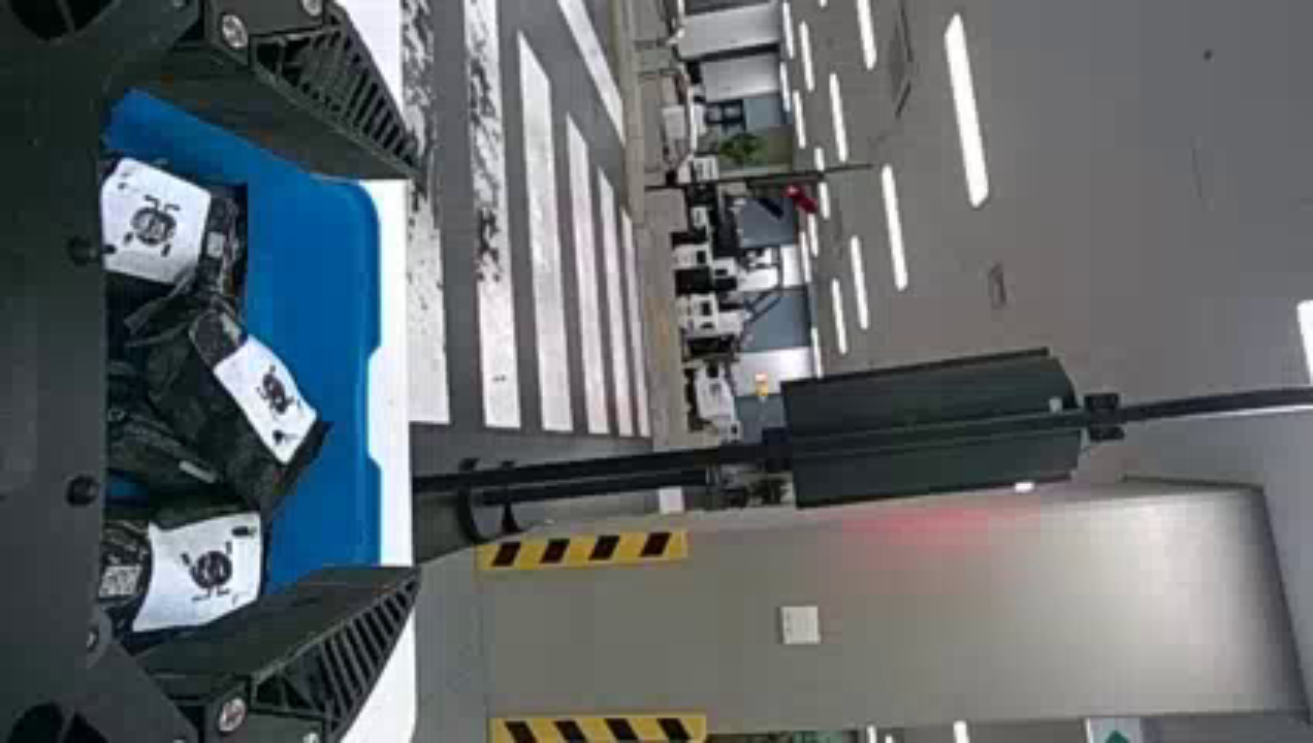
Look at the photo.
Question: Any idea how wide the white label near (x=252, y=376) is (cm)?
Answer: 3.3 cm

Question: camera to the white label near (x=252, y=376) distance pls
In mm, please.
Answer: 374 mm

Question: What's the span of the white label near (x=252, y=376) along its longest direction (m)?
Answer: 0.060 m

